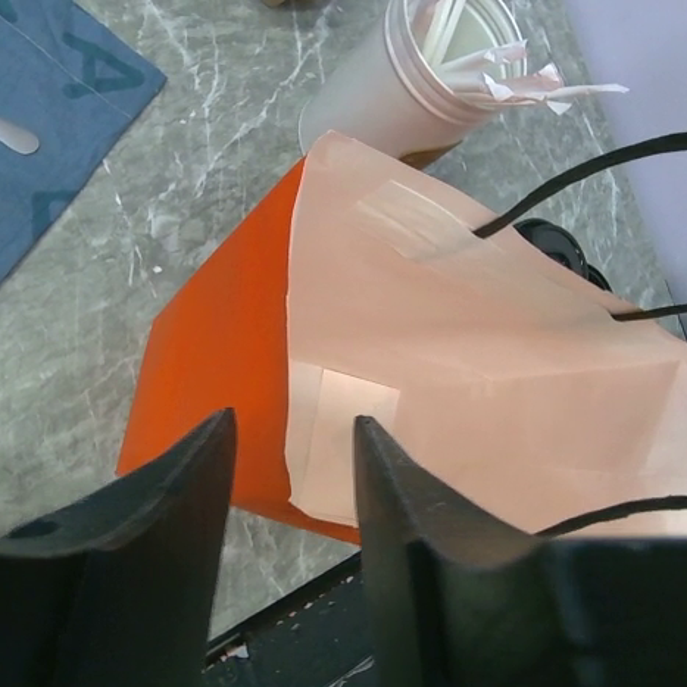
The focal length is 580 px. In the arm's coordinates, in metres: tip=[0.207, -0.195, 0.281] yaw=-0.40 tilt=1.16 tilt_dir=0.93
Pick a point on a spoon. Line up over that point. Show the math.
Spoon: at (21, 140)
Going straight down, the gripper lands at: (288, 426)
Error right in the image ≈ -0.081 m
Error up in the image ≈ 0.207 m
Image right, in the arm's axes = (cos(yaw), sin(yaw)) = (cos(-0.40), sin(-0.40)) = (0.921, -0.389)
Image up, in the arm's axes = (-sin(yaw), cos(yaw)) = (0.389, 0.921)
Move = error right × image right + error up × image up = -0.081 × (0.921, -0.389) + 0.207 × (0.389, 0.921) = (0.006, 0.222) m
Target = tip + move = (0.207, -0.195) + (0.006, 0.222) = (0.213, 0.027) m
Distance to move = √(0.006² + 0.222²) = 0.222 m
Lined up before moving (within 0.02 m)? 0.222 ≥ 0.02, so no
